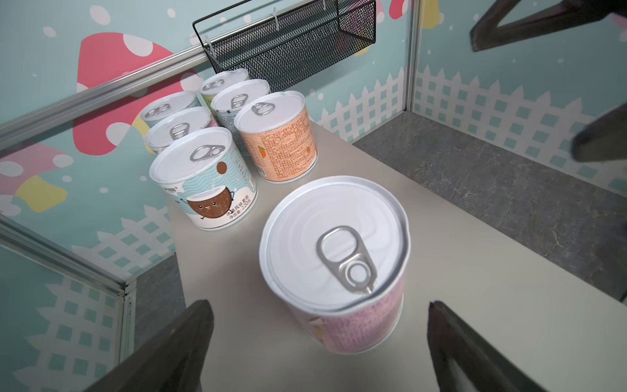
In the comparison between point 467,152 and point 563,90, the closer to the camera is point 563,90.
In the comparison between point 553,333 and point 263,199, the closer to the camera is point 553,333.
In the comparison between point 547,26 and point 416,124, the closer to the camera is point 547,26.
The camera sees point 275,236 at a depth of 0.12m.
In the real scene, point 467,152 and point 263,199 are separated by 0.71m, point to point.
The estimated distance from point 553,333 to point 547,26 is 0.17m.
